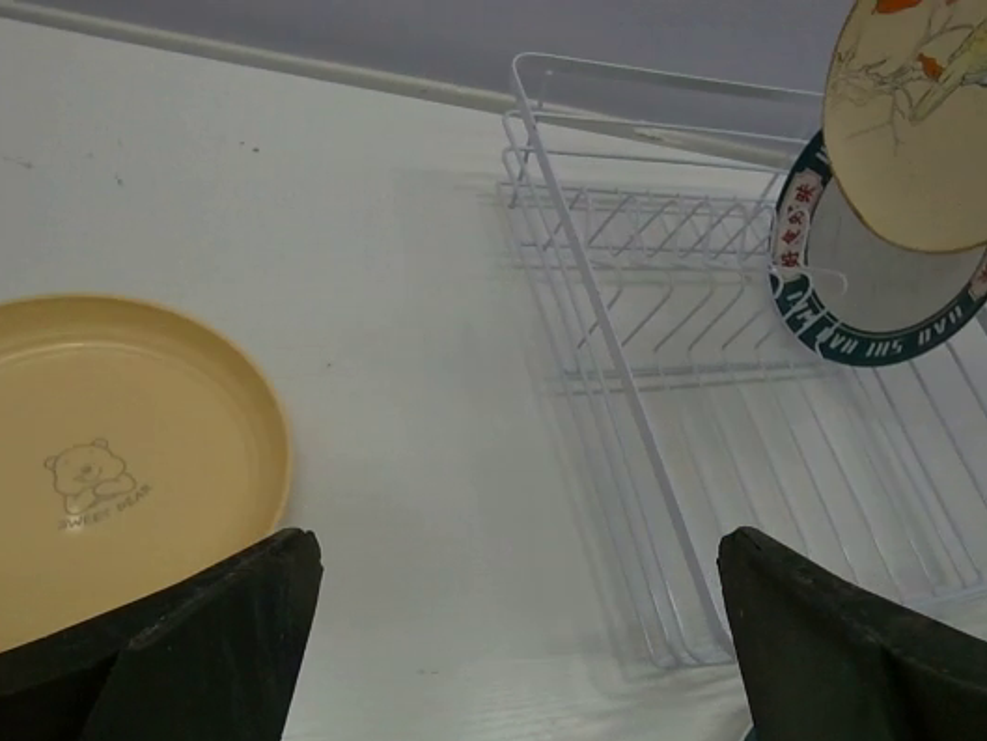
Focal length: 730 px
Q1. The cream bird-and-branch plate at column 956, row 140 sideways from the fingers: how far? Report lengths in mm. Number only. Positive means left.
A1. -248

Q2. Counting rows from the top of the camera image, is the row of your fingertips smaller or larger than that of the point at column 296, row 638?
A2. smaller

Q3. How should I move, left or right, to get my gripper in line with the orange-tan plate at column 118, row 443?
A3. left

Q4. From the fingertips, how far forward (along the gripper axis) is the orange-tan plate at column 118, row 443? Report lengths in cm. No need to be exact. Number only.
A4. 16

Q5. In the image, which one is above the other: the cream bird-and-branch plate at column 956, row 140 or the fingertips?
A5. the cream bird-and-branch plate at column 956, row 140

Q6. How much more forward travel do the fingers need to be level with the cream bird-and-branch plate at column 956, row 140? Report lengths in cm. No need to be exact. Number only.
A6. 33

